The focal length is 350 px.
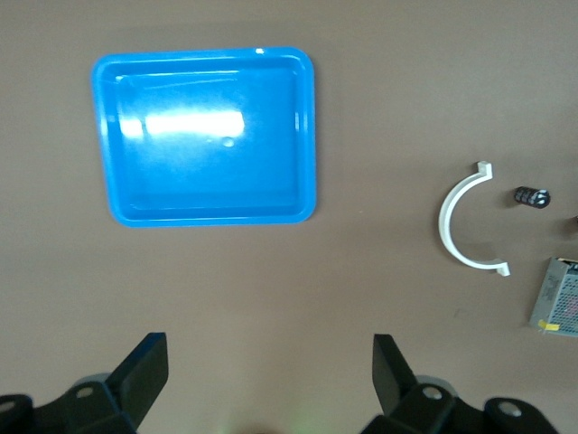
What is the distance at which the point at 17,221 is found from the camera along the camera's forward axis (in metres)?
0.59

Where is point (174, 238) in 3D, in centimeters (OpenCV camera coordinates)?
(-20.1, 3.0, 60.0)

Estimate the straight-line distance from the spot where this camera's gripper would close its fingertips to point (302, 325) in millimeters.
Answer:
490

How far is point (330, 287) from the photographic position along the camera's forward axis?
0.62 metres

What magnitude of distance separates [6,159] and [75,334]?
32.7 cm

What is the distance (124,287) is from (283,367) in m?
0.33

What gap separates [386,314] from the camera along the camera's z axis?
0.63 meters

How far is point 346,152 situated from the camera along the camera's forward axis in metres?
0.57

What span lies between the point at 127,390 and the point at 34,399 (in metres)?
0.77

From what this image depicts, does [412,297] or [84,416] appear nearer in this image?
[84,416]

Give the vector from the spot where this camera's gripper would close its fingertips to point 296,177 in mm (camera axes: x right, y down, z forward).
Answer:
(18, -133, 410)

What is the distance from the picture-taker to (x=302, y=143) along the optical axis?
0.55m

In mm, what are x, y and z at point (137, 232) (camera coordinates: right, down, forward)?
(-264, 20, 598)

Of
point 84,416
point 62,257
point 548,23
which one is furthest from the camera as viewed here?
point 62,257

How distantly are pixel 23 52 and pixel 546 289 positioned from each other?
0.94 m

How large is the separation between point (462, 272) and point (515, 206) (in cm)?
14.1

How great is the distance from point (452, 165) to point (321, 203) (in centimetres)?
22.3

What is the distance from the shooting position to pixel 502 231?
59.6cm

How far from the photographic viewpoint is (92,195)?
0.58 m

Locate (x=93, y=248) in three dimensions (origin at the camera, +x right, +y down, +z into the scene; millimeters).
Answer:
(-345, 47, 605)

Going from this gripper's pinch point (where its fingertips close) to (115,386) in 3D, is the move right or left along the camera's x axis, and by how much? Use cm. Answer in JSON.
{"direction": "left", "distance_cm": 4.8}

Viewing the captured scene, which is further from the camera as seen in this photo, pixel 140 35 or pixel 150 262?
pixel 150 262

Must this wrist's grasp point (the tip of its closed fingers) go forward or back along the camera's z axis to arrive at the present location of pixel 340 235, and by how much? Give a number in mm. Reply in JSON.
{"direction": "forward", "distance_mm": 433}

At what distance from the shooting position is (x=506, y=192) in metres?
0.58

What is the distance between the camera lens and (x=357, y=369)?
0.66 meters

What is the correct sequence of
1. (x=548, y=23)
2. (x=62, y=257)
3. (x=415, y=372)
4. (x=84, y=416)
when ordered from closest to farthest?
1. (x=84, y=416)
2. (x=548, y=23)
3. (x=62, y=257)
4. (x=415, y=372)

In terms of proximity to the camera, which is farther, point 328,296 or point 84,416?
point 328,296
